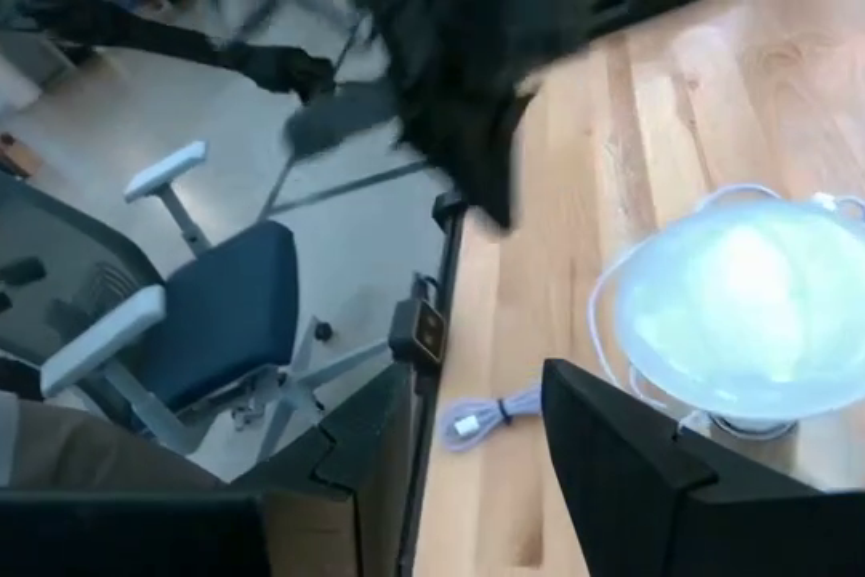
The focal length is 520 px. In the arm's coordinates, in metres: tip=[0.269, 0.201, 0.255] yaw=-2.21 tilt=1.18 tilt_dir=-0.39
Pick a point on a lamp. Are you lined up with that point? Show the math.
Lamp: at (752, 313)
Spot straight below the gripper: below the image
Gap right in the image ≈ 0.067 m
Gap up in the image ≈ 0.056 m
Image right, in the arm's axes = (cos(yaw), sin(yaw)) = (cos(-2.21), sin(-2.21)) = (-0.597, -0.803)
Image up, in the arm's axes = (-sin(yaw), cos(yaw)) = (0.803, -0.597)
Move = gap right × image right + gap up × image up = 0.067 × (-0.597, -0.803) + 0.056 × (0.803, -0.597) = (0.005, -0.087) m
Goal = tip + move = (0.269, 0.201) + (0.005, -0.087) = (0.274, 0.114) m
Length of the move = √(0.005² + (-0.087)²) = 0.087 m
Lined up (within 0.02 m)? 0.087 ≥ 0.02, so no
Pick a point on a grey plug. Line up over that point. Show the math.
Grey plug: at (468, 423)
Spot straight below the gripper: below the image
Gap right in the image ≈ -0.111 m
Gap up in the image ≈ 0.131 m
Image right, in the arm's axes = (cos(yaw), sin(yaw)) = (cos(-2.21), sin(-2.21)) = (-0.597, -0.803)
Image up, in the arm's axes = (-sin(yaw), cos(yaw)) = (0.803, -0.597)
Move = gap right × image right + gap up × image up = -0.111 × (-0.597, -0.803) + 0.131 × (0.803, -0.597) = (0.171, 0.011) m
Goal = tip + move = (0.269, 0.201) + (0.171, 0.011) = (0.440, 0.212) m
Length of the move = √(0.171² + 0.011²) = 0.171 m
Lined up already (within 0.02 m)? 0.171 ≥ 0.02, so no
